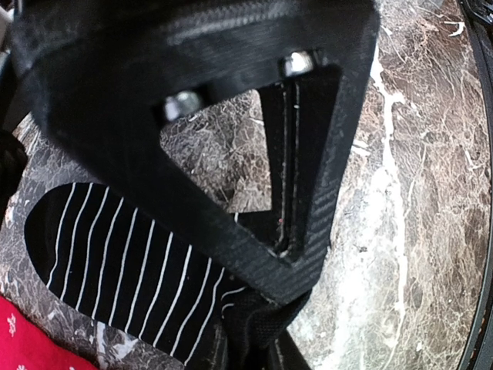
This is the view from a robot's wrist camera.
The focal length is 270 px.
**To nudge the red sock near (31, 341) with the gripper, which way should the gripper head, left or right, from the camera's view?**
left

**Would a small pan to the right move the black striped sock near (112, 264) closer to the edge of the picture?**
yes

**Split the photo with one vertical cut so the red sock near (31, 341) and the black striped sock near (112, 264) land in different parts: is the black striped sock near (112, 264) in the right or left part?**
right

